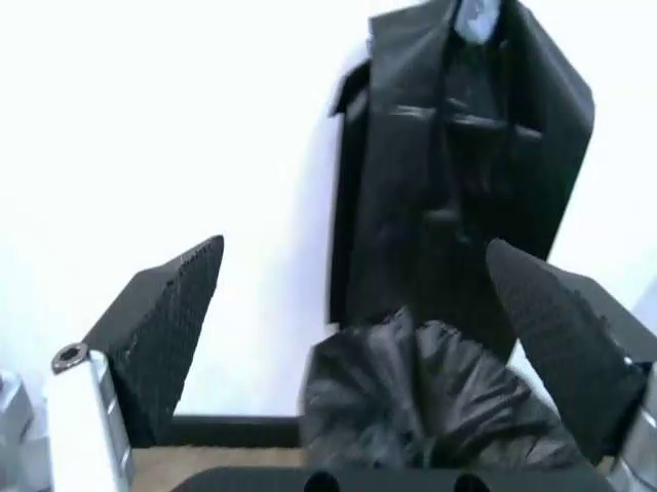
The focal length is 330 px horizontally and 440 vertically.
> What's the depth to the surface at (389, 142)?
387 millimeters
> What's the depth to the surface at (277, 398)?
570 millimeters
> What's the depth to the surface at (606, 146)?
498 millimeters
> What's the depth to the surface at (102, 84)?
404 millimeters
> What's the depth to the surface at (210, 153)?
442 millimeters
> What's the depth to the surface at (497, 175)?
421 millimeters
